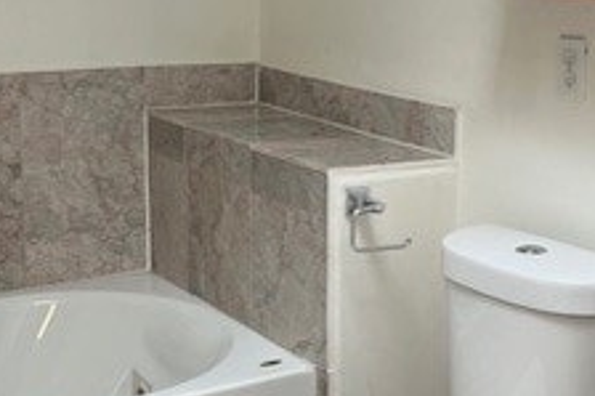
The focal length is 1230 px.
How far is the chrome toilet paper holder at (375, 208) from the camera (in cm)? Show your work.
Edges: (367, 187), (367, 255)
True size ≈ 14.1 cm
Apparent size = 255 - 187 = 68 px
Depth = focal length * true size / apparent size = 1230 * 14.1 / 68 = 255.0 cm
